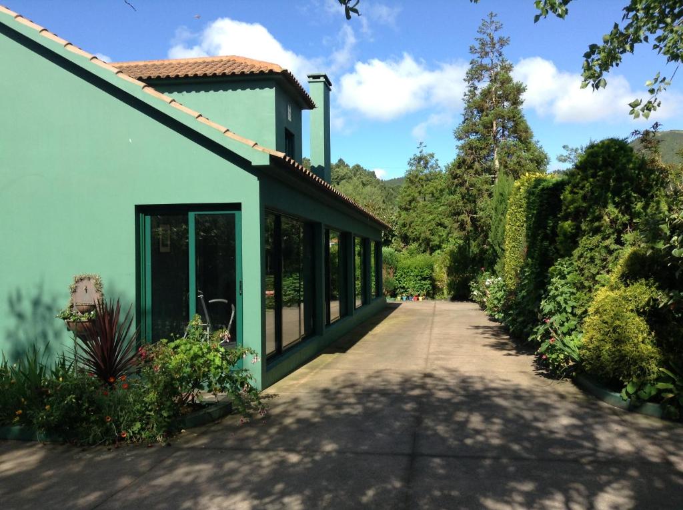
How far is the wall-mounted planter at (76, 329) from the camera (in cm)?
729.3
